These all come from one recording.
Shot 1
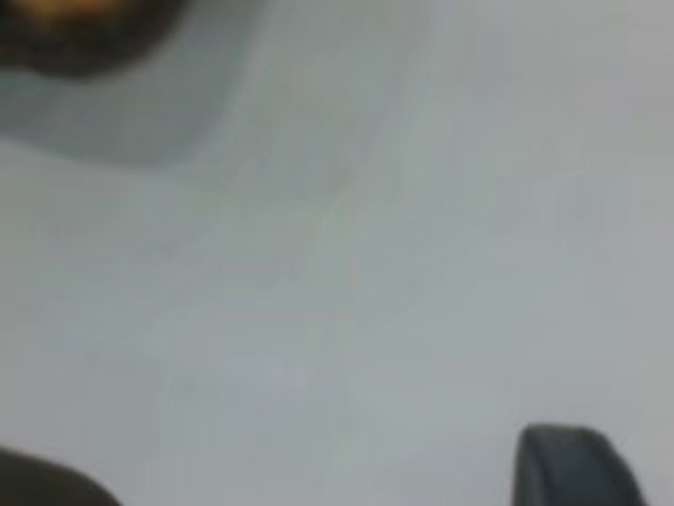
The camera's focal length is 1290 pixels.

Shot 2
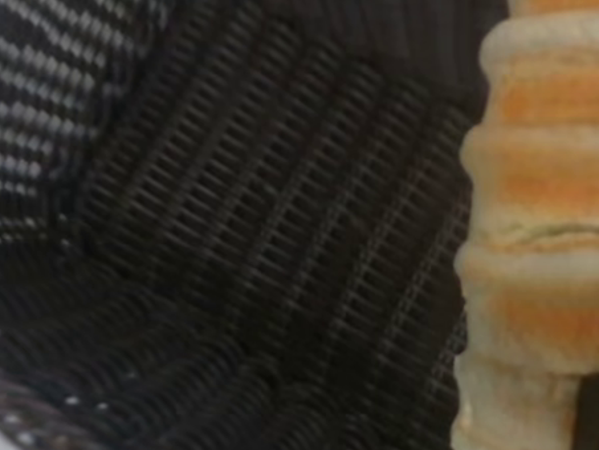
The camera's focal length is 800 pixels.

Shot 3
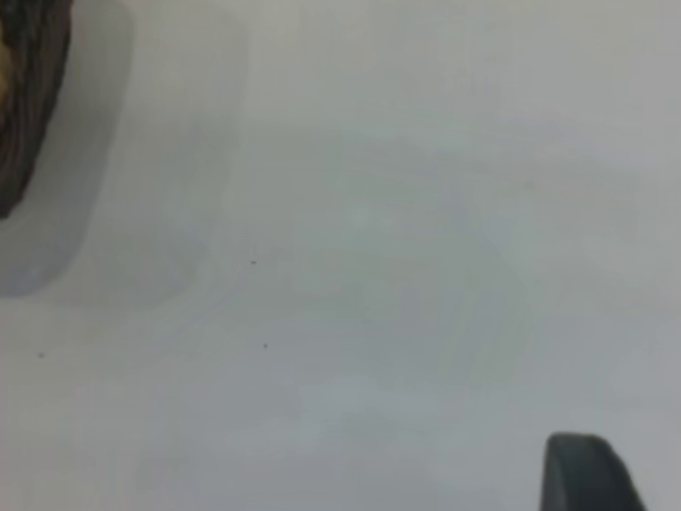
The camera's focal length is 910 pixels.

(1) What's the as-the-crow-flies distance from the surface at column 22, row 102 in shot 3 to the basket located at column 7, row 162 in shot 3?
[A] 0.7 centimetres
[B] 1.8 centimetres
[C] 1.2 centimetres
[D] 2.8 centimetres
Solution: D
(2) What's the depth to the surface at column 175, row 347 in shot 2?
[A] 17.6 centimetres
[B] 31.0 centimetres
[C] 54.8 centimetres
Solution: B
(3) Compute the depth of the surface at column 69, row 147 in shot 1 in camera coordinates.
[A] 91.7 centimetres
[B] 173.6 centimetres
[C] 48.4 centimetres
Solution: C
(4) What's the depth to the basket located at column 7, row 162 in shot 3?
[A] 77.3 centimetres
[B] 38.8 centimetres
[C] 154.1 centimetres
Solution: B
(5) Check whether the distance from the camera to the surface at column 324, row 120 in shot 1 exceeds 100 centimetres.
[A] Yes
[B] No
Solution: B
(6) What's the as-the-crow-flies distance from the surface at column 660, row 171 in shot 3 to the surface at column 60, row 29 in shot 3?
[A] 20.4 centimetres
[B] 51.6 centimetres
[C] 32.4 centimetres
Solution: C
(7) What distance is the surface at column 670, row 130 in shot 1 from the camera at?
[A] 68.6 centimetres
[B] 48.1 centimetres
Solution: B
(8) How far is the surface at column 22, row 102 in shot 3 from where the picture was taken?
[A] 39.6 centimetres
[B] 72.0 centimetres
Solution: A
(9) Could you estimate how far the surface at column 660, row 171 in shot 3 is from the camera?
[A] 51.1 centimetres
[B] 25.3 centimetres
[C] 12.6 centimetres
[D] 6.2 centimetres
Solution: A
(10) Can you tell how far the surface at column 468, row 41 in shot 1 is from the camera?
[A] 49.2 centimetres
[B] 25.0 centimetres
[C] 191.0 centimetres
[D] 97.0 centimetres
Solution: A
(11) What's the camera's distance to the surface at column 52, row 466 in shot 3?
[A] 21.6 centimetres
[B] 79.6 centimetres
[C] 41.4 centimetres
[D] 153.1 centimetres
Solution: C
